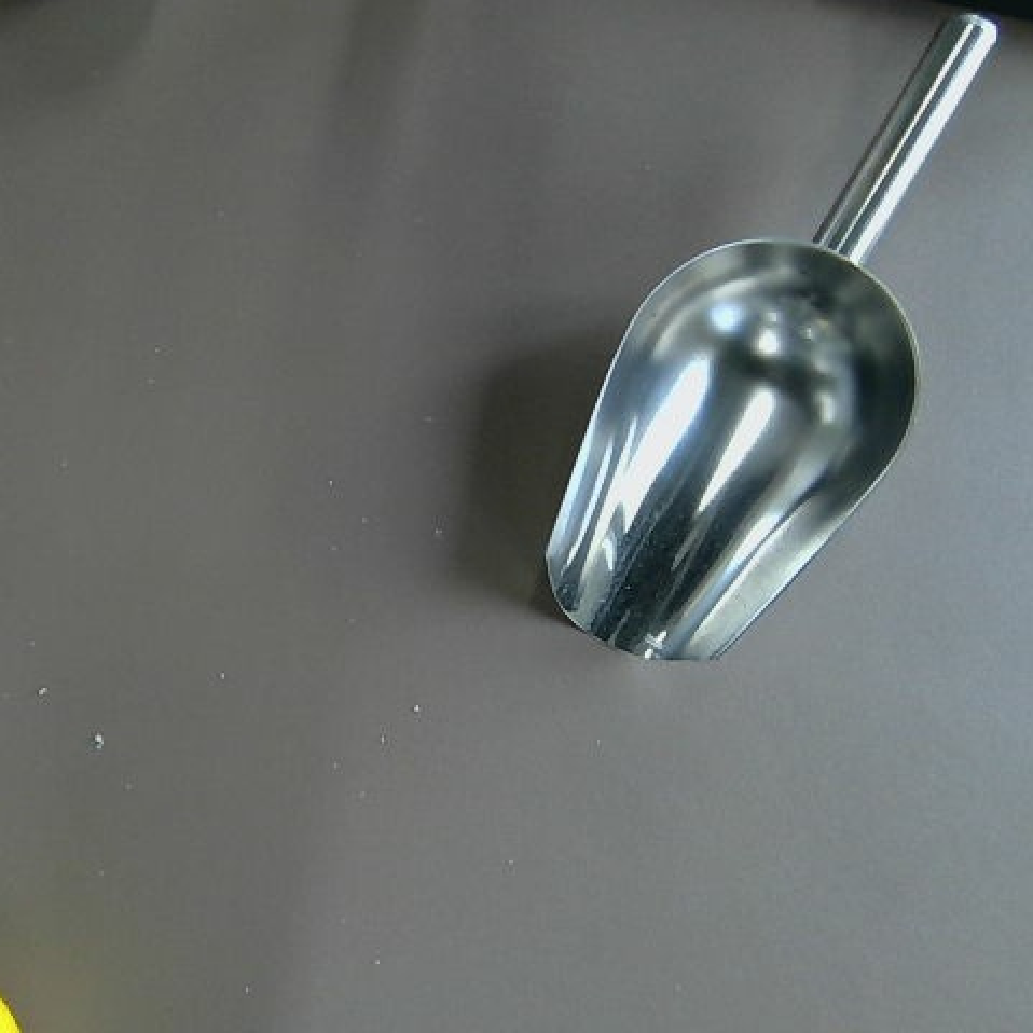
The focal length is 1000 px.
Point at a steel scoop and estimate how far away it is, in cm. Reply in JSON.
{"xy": [755, 402], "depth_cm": 35.0}
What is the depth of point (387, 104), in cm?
39.0
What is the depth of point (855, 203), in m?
0.333
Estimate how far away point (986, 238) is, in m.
0.381
